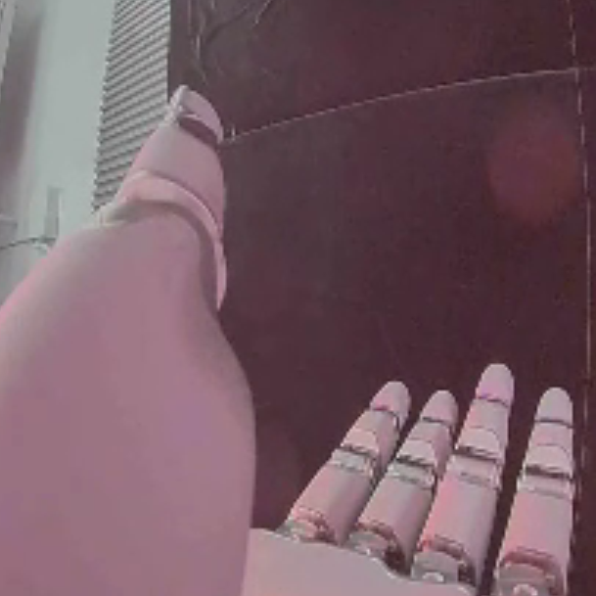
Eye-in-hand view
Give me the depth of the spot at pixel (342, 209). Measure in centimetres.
about 78 centimetres

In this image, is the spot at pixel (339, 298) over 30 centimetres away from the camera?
yes

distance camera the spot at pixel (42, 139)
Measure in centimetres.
about 157 centimetres

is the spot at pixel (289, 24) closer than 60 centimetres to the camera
no

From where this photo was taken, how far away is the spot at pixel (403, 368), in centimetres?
about 71 centimetres

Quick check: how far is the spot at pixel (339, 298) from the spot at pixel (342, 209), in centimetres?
about 14 centimetres

